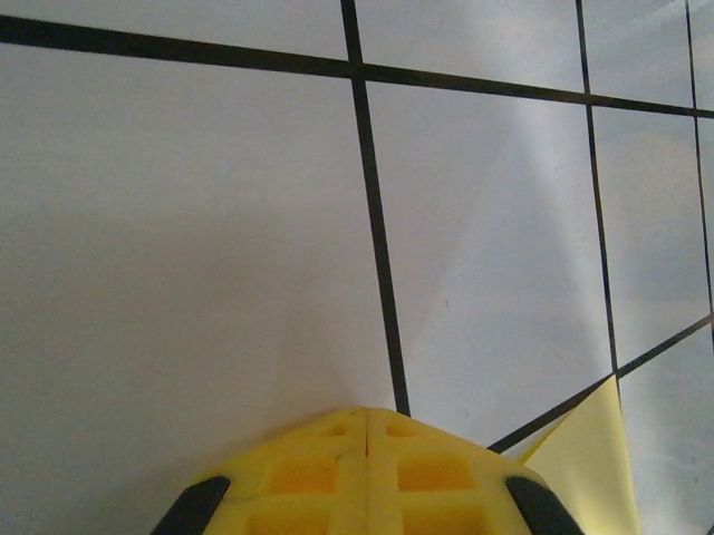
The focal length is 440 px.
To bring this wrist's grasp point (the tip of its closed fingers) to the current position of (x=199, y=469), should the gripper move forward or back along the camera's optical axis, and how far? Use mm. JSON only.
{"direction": "back", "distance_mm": 17}

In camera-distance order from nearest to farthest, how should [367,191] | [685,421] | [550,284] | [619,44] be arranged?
1. [367,191]
2. [550,284]
3. [619,44]
4. [685,421]

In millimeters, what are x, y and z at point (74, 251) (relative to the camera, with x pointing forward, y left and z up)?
(67, 43, 3)

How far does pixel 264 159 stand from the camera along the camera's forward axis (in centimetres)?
8.5

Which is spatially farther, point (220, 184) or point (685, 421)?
point (685, 421)

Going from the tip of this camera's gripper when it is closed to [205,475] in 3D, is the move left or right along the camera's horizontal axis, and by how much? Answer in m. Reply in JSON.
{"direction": "left", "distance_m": 0.027}

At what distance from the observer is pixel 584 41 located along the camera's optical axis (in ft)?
0.500

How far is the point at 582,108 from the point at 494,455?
0.130m

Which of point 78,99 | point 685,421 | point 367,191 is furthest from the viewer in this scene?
point 685,421

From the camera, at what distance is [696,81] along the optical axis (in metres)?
0.211

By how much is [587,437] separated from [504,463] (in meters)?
0.102

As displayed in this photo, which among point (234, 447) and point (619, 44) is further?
point (619, 44)

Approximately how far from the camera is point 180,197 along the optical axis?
7.6 centimetres

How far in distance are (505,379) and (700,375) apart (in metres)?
0.147

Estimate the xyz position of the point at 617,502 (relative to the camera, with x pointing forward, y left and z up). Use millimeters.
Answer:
(160, -96, -85)

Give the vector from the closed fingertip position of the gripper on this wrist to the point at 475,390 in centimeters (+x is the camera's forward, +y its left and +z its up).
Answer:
(2.4, -3.1, 0.2)

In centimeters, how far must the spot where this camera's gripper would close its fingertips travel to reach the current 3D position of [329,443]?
2.0

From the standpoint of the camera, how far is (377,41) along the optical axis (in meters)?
0.101

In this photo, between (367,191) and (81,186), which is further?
(367,191)

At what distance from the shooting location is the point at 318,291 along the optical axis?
9.1 cm

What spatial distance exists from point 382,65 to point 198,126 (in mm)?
47

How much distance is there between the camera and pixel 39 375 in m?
0.064

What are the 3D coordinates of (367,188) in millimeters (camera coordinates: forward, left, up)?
(99, -3, 18)

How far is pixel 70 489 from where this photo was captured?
66mm

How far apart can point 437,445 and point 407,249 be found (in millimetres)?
46

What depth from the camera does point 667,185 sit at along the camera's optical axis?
0.190 m
